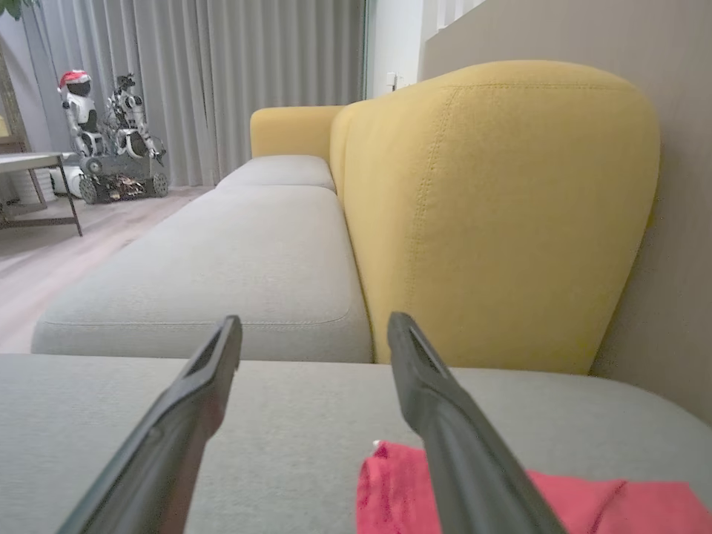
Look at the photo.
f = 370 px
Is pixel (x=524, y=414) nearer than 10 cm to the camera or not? Nope.
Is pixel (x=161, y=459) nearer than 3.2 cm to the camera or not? Nope.
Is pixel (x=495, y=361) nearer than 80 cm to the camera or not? Yep.
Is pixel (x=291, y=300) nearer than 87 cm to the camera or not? Yep.
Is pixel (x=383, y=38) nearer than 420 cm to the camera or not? Yep.
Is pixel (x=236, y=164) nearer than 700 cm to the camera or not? Yep.
